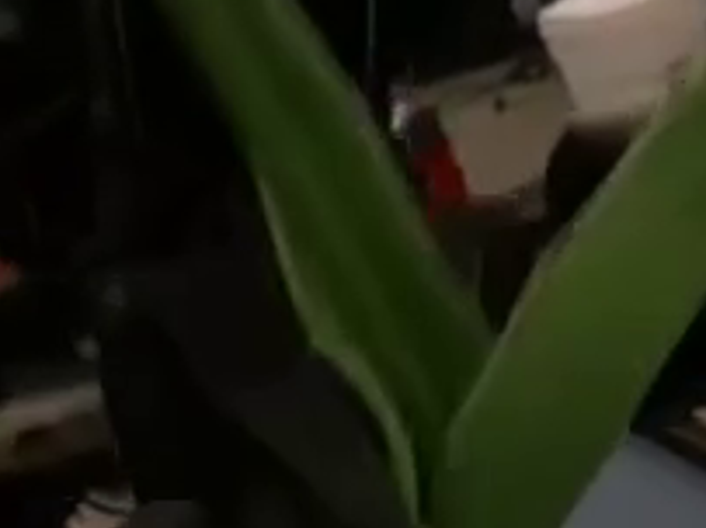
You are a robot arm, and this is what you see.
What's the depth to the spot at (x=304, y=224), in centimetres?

around 13.4 centimetres

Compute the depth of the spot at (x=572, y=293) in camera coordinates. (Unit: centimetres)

around 11.7 centimetres

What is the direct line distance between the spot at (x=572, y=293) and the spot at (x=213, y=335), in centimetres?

around 7.2 centimetres

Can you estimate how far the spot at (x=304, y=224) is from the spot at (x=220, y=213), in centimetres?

around 6.3 centimetres

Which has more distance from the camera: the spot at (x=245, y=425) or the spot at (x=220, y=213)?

the spot at (x=220, y=213)

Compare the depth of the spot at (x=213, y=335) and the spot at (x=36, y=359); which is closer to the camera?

the spot at (x=213, y=335)

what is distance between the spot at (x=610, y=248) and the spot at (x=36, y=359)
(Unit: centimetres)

around 11.8 centimetres

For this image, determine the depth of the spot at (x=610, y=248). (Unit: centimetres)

around 11.4 centimetres

